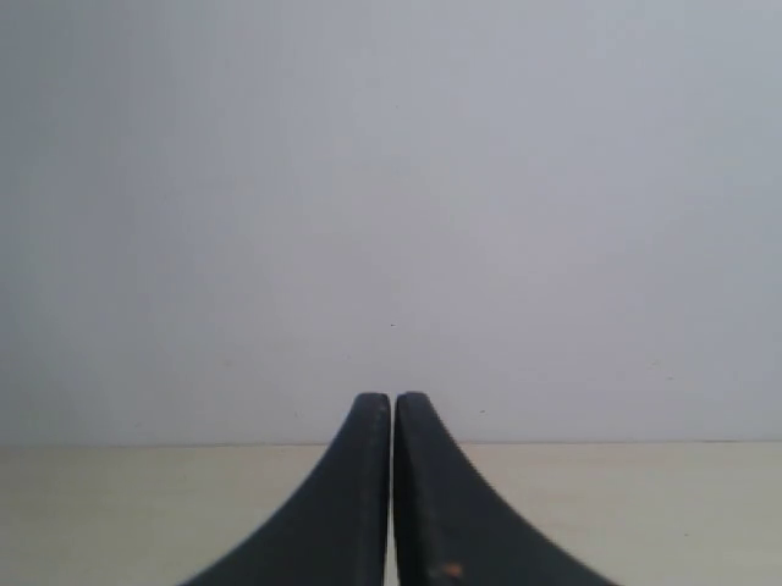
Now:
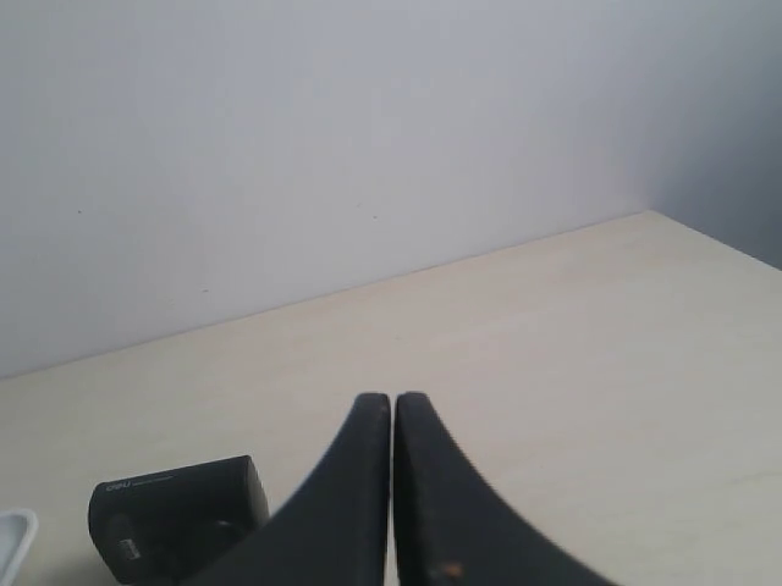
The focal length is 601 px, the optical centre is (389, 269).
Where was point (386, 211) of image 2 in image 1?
[692, 376]
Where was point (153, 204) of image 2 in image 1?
[463, 331]
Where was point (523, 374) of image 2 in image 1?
out of view
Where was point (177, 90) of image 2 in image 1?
[507, 242]
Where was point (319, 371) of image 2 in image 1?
[601, 545]
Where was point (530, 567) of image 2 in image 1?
on the gripper
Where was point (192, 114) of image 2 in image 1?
[515, 262]
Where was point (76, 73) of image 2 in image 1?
[426, 220]
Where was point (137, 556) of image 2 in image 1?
out of view
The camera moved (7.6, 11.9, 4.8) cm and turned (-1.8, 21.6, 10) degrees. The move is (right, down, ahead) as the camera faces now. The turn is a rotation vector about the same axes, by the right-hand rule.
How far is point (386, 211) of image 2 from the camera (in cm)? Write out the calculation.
Match in image 1: (692, 376)
Lens distortion: small
Corrected for the turn = (692, 376) rotated by (1.8, -21.6, -10) degrees = (454, 316)
Shift in y = 316 - 211 = 105 px
Pixels from centre = 316 - 269 = 47 px
Depth = (focal length * move down - pixels from centre * move ahead) / shift = (601 * 11.9 - 47 * 4.8) / 105 = (7151.9 - 225.6) / 105 = 6926.3 / 105 = 66.0 cm
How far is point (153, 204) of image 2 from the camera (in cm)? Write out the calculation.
Match in image 1: (463, 331)
Lens distortion: small
Corrected for the turn = (463, 331) rotated by (1.8, -21.6, -10) degrees = (242, 319)
Shift in y = 319 - 204 = 115 px
Pixels from centre = 319 - 269 = 50 px
Depth = (focal length * move down - pixels from centre * move ahead) / shift = (601 * 11.9 - 50 * 4.8) / 115 = (7151.9 - 240) / 115 = 6911.9 / 115 = 60.1 cm
